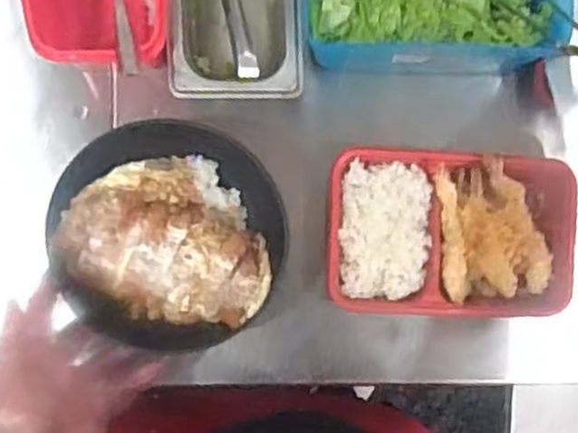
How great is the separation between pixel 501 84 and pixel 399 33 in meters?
0.194

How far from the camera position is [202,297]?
0.599 m

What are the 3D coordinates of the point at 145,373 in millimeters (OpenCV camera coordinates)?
(-115, 130, 604)

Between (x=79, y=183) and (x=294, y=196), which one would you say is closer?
(x=79, y=183)

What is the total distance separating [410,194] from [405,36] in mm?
131

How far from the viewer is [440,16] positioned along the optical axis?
60.0 centimetres

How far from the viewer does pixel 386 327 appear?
67.0cm

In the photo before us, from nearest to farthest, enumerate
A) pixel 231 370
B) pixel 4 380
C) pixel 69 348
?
1. pixel 4 380
2. pixel 69 348
3. pixel 231 370

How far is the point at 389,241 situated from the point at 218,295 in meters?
0.152

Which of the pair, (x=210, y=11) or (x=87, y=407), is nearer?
(x=87, y=407)

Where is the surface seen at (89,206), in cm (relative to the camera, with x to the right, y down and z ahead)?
(-15.2, -0.5, 59.8)

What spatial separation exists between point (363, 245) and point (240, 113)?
183 mm

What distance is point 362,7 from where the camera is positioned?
578 mm

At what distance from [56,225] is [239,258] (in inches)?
5.59

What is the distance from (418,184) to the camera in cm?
62.6

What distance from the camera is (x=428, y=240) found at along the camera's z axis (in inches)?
24.35

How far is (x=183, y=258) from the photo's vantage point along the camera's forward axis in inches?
23.41

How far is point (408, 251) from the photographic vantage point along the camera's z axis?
24.38 inches

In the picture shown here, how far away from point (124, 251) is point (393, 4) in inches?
11.28

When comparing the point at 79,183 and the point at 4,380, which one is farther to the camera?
the point at 79,183

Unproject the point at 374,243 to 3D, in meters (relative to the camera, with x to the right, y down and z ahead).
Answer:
(0.075, 0.024, 0.621)

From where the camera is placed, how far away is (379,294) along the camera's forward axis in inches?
24.67

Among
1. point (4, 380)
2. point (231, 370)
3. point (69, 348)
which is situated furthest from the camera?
point (231, 370)
